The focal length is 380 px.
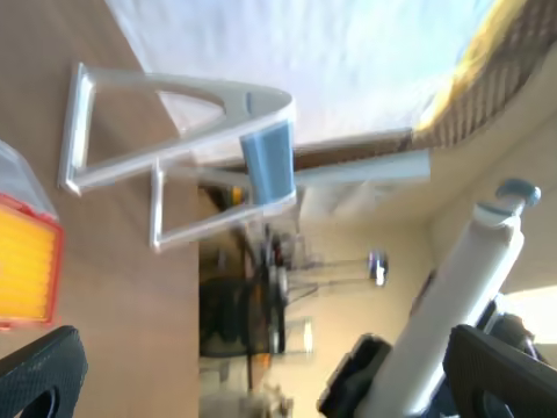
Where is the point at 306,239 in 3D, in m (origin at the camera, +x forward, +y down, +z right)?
(3.440, 0.279, 0.252)

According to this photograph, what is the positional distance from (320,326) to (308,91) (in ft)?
9.26

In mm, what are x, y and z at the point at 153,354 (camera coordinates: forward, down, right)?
(660, 261, -224)

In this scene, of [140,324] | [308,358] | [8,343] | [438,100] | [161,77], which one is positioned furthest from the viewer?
[308,358]

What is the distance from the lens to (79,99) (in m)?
0.45

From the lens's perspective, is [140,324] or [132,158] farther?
[140,324]

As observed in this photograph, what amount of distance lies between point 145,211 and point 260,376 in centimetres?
180.5

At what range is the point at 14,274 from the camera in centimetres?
25.7

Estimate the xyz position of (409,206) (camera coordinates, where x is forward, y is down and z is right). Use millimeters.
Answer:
(3638, -27, 1229)

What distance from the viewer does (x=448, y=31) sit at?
2.564ft

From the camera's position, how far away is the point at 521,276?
2909 mm

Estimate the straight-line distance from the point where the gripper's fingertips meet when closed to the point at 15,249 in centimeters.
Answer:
24.8

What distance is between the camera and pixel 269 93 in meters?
0.44

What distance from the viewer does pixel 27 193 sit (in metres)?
0.36

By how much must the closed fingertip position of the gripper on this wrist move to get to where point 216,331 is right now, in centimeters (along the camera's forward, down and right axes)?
(171.8, 56.0, -29.8)

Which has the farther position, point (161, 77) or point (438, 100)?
point (438, 100)

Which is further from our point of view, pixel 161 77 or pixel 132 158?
pixel 161 77

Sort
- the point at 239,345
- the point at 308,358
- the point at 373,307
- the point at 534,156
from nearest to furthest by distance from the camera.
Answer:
the point at 239,345, the point at 534,156, the point at 308,358, the point at 373,307

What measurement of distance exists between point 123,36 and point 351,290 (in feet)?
10.41

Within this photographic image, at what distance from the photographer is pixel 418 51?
82.2cm

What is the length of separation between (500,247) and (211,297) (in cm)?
177.4

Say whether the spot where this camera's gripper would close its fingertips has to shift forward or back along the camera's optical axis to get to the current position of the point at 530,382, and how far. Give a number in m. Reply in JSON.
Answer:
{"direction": "back", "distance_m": 0.028}

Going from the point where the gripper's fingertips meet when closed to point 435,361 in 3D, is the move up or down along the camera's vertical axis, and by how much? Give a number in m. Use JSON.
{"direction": "down", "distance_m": 0.031}

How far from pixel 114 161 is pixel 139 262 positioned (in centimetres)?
25.8

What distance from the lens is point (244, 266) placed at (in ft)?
6.80

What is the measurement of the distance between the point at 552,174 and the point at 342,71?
248.3 cm

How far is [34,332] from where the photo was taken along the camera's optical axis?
0.35 m
